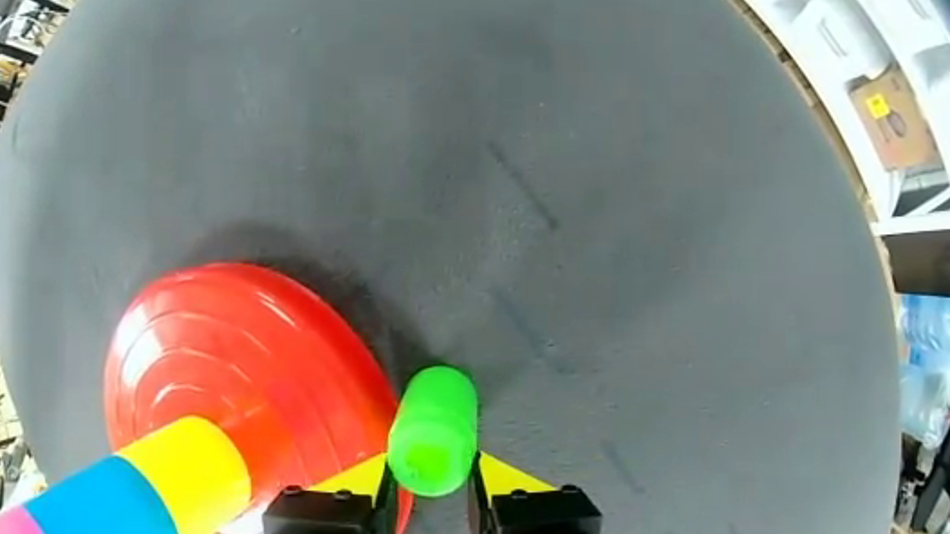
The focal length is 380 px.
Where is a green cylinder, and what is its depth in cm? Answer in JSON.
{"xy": [432, 430], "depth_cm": 8.7}
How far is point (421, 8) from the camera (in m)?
0.13
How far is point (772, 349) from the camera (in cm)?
12.3
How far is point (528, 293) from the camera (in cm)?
13.4
